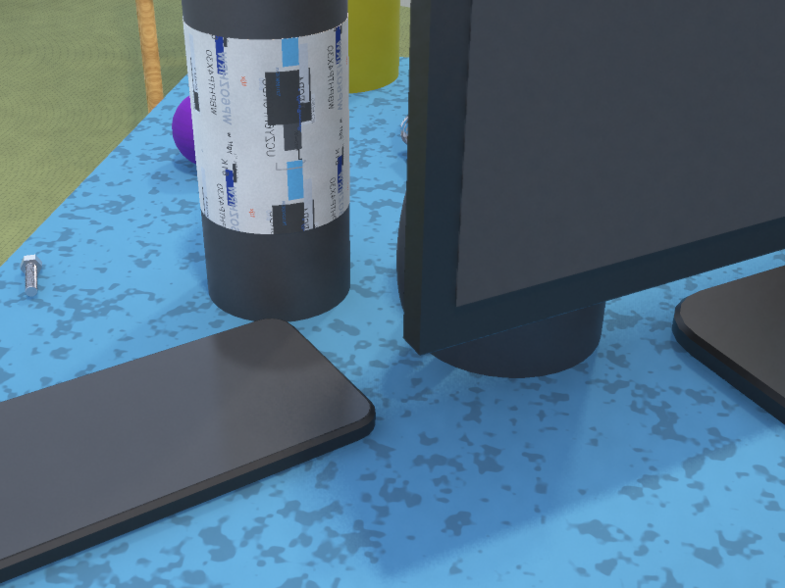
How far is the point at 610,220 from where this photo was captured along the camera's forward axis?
0.25m

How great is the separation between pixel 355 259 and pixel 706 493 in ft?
0.62

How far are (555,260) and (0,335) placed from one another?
24.8 centimetres

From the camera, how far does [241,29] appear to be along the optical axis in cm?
35.0

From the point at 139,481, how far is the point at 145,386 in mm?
50

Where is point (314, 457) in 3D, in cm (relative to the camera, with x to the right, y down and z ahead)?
(-2.6, 5.4, 33.9)

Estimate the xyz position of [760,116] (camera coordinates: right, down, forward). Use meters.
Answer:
(0.091, -0.044, 0.254)

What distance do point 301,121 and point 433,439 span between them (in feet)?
0.40

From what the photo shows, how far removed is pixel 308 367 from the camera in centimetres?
37.1

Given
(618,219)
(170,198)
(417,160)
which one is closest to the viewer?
(417,160)

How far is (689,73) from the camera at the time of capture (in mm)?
236

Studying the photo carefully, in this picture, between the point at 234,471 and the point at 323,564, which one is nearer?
the point at 323,564

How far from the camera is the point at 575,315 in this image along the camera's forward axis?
14.75 inches

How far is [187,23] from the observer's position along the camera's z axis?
364 mm

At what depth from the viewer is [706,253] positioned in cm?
27.0

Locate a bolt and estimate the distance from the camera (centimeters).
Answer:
[30,273], 42.9 centimeters

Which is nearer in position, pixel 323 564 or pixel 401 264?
pixel 323 564

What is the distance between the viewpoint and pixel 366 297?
1.408ft
